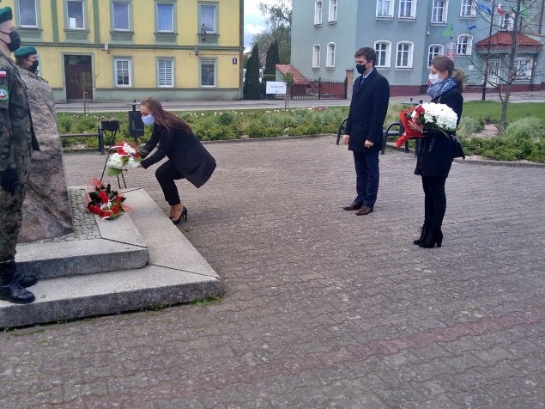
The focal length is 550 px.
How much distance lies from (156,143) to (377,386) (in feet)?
13.5

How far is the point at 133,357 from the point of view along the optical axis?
3.74 meters

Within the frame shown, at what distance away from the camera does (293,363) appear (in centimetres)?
371

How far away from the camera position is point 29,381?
3420 millimetres

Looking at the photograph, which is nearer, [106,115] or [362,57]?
[362,57]

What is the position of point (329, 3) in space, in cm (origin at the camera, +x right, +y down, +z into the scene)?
(400, -1417, 3867)

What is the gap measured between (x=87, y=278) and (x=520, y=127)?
12.4 metres

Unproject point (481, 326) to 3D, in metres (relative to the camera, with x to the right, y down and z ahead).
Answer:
(1.59, 0.92, 4.30)

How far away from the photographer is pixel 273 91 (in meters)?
33.6

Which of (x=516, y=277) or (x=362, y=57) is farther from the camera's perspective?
(x=362, y=57)

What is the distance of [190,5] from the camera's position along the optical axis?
32.8 meters

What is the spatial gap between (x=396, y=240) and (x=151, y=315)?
308cm

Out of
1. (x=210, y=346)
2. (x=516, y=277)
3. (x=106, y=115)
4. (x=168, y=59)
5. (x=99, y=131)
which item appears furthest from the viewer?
(x=168, y=59)

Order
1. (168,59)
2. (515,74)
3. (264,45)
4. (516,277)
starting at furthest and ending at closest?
(264,45) → (168,59) → (515,74) → (516,277)

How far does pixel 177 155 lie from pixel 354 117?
236 cm

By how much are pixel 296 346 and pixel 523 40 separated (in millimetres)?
39571

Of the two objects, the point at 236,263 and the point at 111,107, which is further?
the point at 111,107

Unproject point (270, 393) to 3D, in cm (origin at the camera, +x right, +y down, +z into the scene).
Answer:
(-1, 114, 337)

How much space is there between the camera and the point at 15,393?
10.8ft

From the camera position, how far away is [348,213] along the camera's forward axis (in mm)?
7427

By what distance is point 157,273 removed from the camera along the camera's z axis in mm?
4754

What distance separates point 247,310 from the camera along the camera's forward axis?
4463 millimetres

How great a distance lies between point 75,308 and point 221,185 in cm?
523
